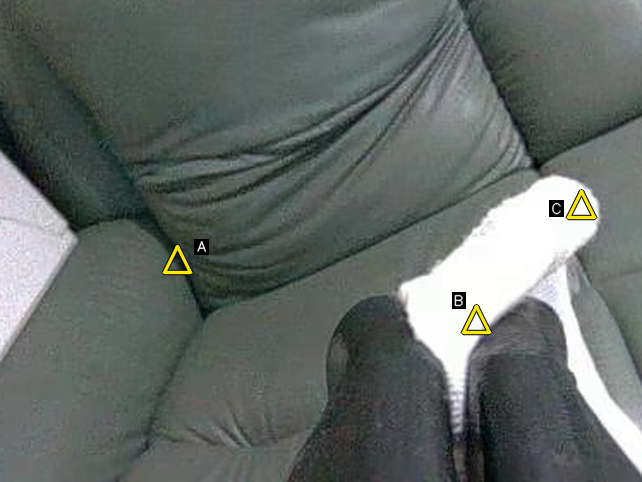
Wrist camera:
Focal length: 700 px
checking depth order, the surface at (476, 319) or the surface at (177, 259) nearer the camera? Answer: surface at (476, 319)
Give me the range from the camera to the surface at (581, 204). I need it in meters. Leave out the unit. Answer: 0.098
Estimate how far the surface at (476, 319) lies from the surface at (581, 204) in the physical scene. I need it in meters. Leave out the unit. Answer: 0.029
